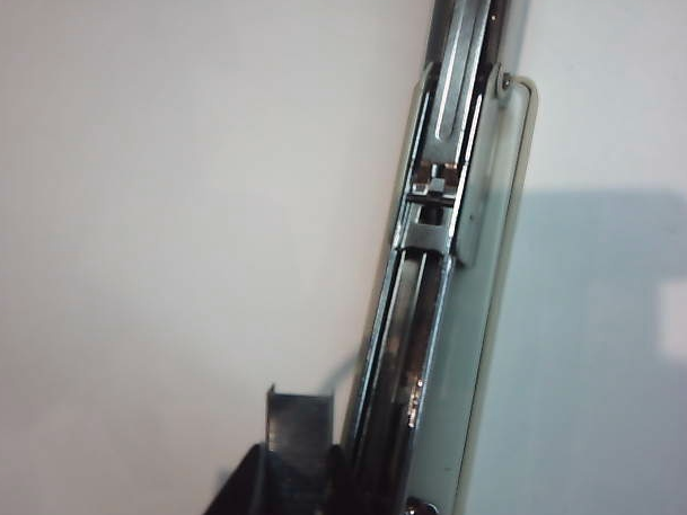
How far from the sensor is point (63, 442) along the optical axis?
207 mm

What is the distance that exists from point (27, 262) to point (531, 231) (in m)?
0.211

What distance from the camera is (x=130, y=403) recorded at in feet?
0.646

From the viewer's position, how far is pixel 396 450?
0.138m

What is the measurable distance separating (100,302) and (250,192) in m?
0.080

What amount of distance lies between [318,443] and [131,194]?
153 millimetres

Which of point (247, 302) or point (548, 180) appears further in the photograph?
point (247, 302)

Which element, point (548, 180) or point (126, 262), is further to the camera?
point (126, 262)

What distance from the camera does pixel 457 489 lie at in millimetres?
149

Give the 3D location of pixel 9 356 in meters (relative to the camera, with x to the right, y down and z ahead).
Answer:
(-0.146, 0.043, 0.225)

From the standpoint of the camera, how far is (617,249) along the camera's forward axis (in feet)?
0.466

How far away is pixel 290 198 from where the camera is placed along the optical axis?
0.603 ft

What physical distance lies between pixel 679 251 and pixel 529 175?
4.4 centimetres

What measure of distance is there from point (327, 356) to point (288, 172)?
0.220 ft

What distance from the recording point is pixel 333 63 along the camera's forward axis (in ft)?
0.608

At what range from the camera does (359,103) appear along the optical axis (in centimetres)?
17.9

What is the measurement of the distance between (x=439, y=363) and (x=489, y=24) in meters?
0.095

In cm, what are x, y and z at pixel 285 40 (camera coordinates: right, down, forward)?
(-2.2, -8.2, 19.5)

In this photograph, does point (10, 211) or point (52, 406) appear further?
point (10, 211)

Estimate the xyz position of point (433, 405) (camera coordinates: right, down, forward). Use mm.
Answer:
(27, 43, 151)

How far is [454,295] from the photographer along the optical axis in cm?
15.0

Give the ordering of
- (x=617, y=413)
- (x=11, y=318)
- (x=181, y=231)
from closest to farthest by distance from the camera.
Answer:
(x=617, y=413) → (x=181, y=231) → (x=11, y=318)

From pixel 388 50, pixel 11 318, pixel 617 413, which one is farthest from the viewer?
pixel 11 318
